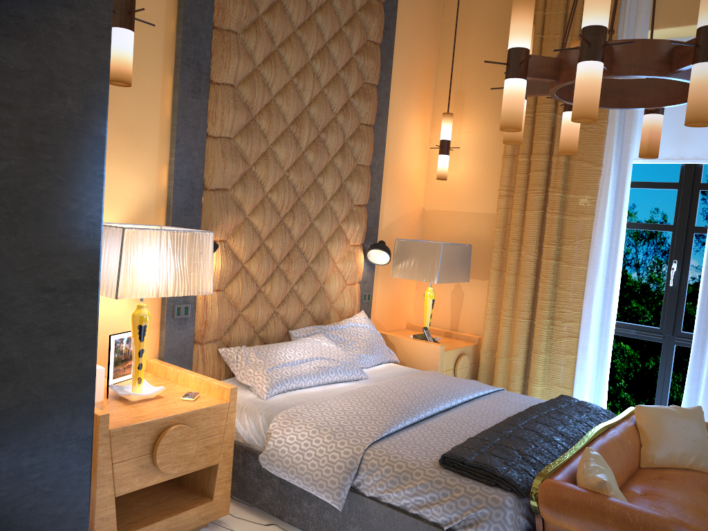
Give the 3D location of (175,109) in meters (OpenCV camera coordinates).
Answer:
(-0.94, -0.89, 3.24)

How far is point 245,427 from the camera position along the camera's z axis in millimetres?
3192

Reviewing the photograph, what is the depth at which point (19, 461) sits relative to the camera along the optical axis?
162cm

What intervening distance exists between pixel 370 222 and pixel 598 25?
2.72 meters

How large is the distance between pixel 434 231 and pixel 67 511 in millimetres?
3989

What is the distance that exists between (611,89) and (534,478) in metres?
1.76

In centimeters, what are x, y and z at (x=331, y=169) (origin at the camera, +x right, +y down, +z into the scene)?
(-15, -74, 420)

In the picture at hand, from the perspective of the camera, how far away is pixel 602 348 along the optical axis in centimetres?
436

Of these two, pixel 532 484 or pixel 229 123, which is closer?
pixel 532 484

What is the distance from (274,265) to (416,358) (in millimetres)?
1374

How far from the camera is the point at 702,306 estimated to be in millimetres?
3956

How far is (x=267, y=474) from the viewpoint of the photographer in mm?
3046

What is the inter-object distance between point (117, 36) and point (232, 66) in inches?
47.3

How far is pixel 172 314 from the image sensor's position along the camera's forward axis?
337 centimetres

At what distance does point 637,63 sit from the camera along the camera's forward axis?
2.23 metres

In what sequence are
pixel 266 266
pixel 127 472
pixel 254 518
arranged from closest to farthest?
pixel 127 472 < pixel 254 518 < pixel 266 266

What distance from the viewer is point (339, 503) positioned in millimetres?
2669

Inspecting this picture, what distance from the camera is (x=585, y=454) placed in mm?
2504

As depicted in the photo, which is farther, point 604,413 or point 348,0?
point 348,0

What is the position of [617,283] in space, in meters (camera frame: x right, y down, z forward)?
(1.84, 0.03, 4.30)

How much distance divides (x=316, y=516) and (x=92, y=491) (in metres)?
0.99

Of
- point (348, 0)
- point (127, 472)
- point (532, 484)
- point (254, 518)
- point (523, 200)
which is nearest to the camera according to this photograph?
point (532, 484)

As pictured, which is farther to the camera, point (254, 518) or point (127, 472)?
point (254, 518)
